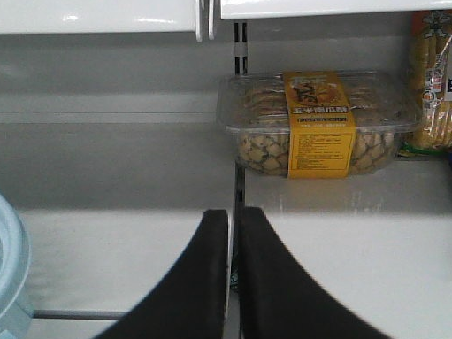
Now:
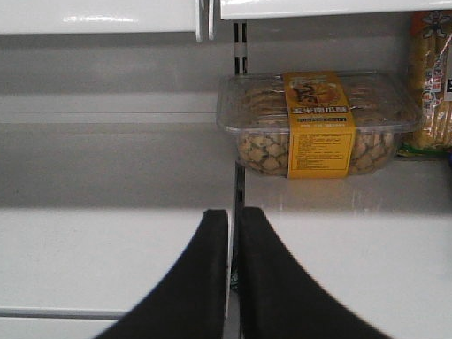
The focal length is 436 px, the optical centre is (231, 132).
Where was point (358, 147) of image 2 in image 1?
[359, 147]
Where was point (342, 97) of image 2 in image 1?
[343, 97]
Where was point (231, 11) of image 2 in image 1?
[231, 11]
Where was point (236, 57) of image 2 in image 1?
[236, 57]
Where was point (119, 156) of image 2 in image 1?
[119, 156]
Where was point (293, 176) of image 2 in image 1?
[293, 176]
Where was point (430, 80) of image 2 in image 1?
[430, 79]
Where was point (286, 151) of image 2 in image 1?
[286, 151]
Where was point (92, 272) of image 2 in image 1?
[92, 272]
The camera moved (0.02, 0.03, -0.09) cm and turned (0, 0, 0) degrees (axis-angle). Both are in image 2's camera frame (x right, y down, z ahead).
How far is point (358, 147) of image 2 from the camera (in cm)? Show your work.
In image 1: (359, 147)
Lens distortion: small
Without the rotation = (359, 147) rotated by (0, 0, 0) degrees = (359, 147)
Shift in x = 359 − 358 = 1 px, too small to triangulate
Depth by eye ≈ 51.2 cm
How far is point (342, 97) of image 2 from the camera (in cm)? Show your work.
In image 1: (343, 97)
Lens distortion: small
Without the rotation = (343, 97) rotated by (0, 0, 0) degrees = (343, 97)
Shift in x = 343 − 342 = 1 px, too small to triangulate
Depth by eye ≈ 53.4 cm
